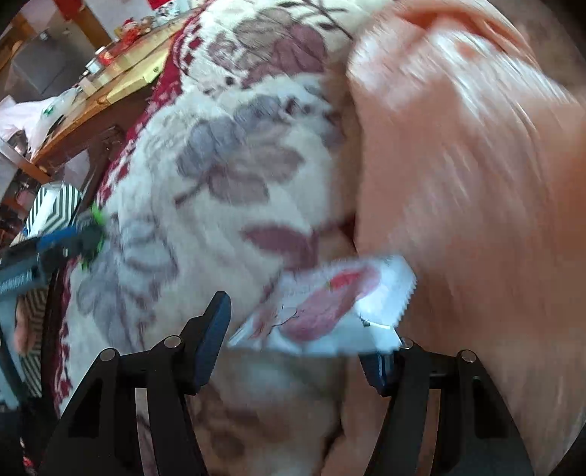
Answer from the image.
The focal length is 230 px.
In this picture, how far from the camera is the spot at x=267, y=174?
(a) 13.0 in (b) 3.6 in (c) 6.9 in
(c)

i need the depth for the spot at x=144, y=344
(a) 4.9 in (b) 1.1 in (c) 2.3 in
(a)

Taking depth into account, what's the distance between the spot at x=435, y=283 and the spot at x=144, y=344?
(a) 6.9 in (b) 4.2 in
(a)

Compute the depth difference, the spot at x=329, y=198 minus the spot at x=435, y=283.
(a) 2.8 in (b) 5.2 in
(a)

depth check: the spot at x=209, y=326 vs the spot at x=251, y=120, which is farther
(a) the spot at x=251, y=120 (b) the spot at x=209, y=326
(a)

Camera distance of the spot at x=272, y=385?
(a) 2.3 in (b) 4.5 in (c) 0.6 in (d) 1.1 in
(b)

